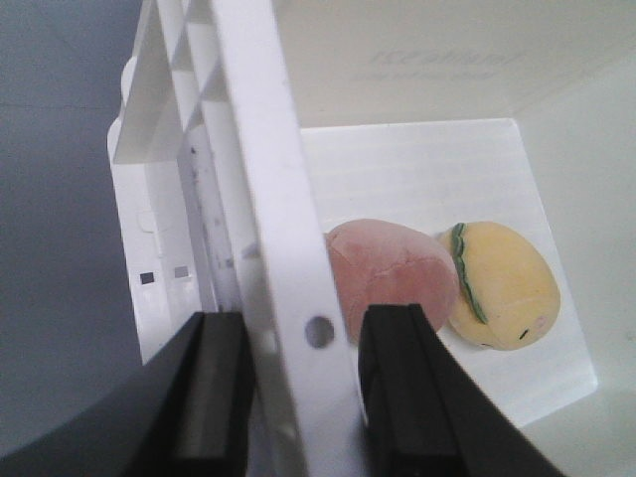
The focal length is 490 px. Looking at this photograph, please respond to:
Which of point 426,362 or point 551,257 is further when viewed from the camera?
point 551,257

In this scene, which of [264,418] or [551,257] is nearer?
[264,418]

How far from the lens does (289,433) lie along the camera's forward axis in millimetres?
89

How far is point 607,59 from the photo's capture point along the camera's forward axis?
14.62 inches

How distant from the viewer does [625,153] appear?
0.380 meters

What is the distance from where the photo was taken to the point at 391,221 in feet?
1.246

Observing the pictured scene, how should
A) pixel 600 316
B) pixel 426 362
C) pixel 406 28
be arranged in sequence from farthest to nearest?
pixel 600 316
pixel 406 28
pixel 426 362

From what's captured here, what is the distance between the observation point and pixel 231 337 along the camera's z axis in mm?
98

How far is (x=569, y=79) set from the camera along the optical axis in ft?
1.296

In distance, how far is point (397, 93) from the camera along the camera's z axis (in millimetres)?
355

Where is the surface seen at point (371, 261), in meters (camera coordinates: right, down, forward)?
(0.036, 0.025, 0.273)

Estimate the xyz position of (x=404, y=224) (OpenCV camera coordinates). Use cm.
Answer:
(7.7, 0.6, 38.4)

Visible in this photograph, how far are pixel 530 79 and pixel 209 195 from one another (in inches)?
13.27

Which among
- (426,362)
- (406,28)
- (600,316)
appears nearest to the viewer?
(426,362)

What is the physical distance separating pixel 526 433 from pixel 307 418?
1.142ft

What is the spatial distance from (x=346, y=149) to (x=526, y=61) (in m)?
0.141

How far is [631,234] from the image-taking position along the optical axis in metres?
0.379

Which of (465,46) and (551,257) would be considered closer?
(465,46)

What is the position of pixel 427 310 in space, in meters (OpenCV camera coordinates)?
(0.069, 0.053, 0.278)

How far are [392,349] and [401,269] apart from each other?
0.614 feet

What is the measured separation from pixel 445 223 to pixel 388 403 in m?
0.340

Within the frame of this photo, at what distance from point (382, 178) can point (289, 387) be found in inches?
12.43

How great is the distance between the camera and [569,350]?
41.1 cm
